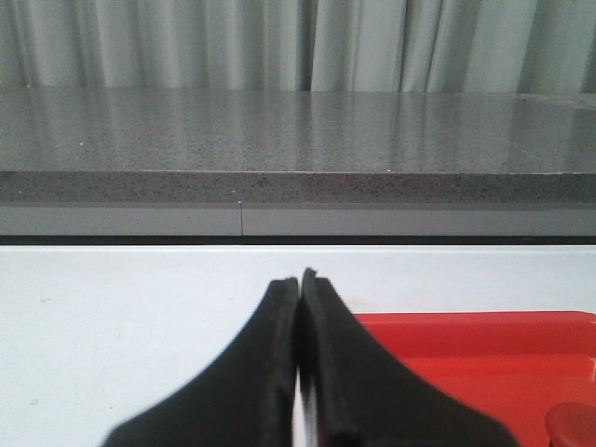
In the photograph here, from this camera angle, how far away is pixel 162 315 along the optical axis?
0.44m

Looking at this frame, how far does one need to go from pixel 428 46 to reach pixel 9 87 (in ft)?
3.22

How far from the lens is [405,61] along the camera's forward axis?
3.569ft

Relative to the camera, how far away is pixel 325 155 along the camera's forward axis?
0.60 metres

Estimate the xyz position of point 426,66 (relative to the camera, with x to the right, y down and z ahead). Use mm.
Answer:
(301, -322, 1086)

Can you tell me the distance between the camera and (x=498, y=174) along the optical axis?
1.751ft

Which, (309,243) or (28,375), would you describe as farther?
(309,243)

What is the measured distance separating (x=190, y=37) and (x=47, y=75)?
13.70 inches

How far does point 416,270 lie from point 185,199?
0.927ft

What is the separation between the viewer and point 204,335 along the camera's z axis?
411 mm

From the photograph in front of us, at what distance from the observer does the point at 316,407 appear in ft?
0.26

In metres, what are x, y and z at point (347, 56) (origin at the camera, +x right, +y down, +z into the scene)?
(0.117, -0.350, 1.095)

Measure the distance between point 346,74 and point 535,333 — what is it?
2.770 ft

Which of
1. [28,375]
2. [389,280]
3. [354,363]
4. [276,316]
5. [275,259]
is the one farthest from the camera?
[275,259]

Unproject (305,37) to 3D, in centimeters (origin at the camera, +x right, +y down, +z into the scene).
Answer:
(1.6, -38.3, 106.3)

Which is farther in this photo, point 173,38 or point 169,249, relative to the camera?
point 173,38

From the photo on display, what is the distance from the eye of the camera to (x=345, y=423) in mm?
62

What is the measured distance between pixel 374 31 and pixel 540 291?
74.8 centimetres

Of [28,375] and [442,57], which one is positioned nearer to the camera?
[28,375]

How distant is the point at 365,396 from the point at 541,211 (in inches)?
22.47

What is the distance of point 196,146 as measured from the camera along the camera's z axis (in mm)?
633

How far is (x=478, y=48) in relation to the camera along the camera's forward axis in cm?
110.6

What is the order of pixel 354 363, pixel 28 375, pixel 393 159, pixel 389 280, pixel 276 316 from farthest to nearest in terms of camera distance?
pixel 393 159
pixel 389 280
pixel 28 375
pixel 276 316
pixel 354 363
